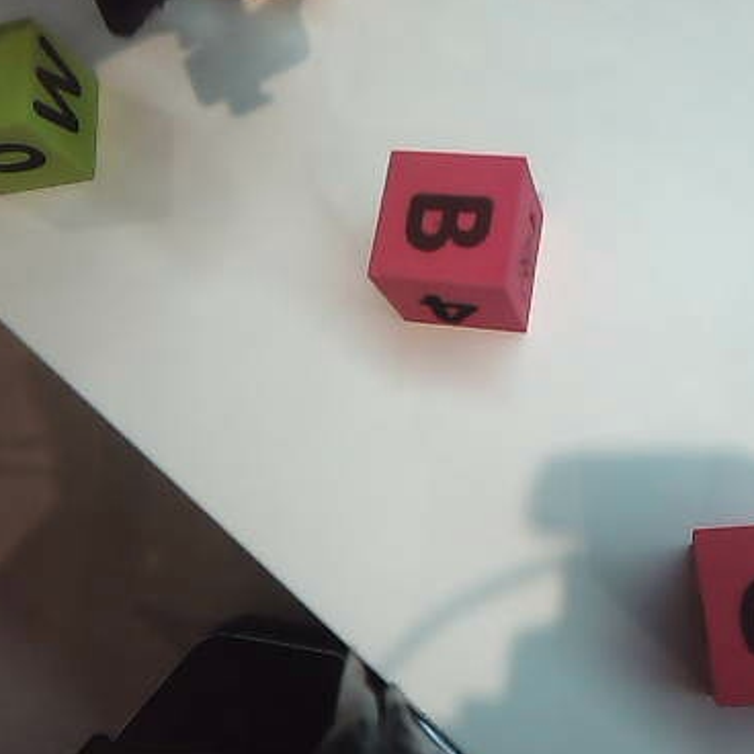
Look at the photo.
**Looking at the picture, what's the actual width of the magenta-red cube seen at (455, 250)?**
Probably around 0.062 m.

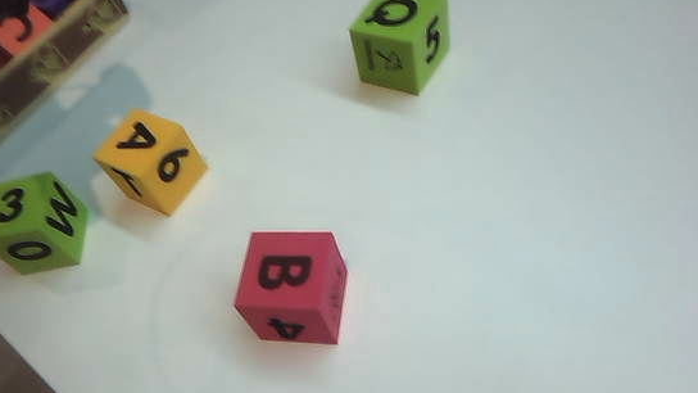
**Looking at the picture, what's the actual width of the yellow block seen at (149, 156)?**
Probably around 0.068 m.

